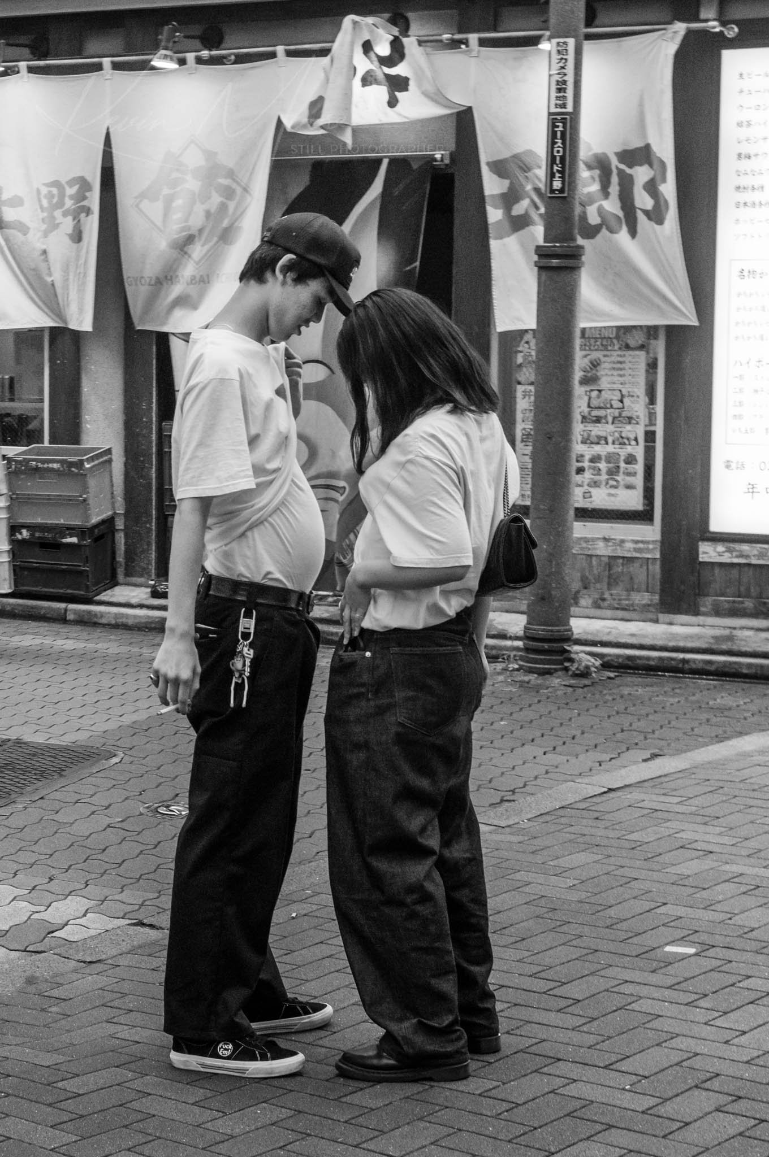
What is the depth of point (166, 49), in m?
11.59
